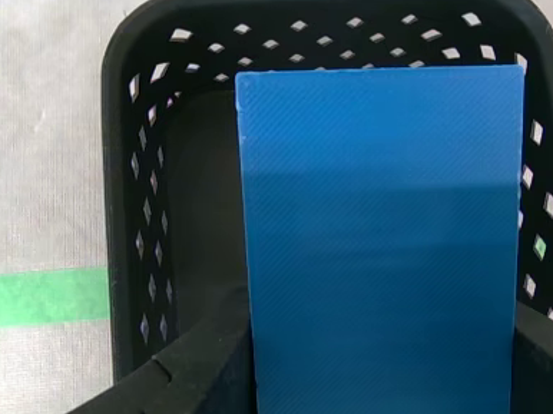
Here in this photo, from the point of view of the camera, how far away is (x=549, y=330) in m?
0.081

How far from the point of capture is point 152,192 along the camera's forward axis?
19.2cm

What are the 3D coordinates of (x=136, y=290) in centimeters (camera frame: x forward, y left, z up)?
(16.1, 3.9, -2.4)

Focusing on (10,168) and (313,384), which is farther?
(10,168)

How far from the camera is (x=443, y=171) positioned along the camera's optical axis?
0.078m

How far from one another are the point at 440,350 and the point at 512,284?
0.015 metres

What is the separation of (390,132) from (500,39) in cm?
12.9

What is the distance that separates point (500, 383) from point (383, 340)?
20mm

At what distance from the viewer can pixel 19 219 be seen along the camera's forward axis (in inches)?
8.36

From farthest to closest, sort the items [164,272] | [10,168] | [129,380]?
[10,168] > [164,272] > [129,380]

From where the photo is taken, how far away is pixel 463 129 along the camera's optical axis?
7.7 cm

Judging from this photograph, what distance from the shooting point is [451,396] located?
0.084m

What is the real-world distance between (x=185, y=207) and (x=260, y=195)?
5.42 inches

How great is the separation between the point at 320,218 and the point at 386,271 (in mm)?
13

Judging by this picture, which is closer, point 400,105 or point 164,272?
point 400,105

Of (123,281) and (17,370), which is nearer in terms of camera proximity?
(123,281)

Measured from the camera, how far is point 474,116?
0.077m

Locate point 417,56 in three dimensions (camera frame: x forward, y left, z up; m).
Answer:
(0.208, -0.053, 0.056)

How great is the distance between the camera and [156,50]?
0.590 feet

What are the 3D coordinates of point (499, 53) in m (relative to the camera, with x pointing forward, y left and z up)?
(0.187, -0.076, 0.052)

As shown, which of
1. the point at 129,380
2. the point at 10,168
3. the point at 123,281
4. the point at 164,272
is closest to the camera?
the point at 129,380

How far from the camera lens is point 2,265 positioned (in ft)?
0.685

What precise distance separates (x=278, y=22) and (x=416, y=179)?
11.9cm
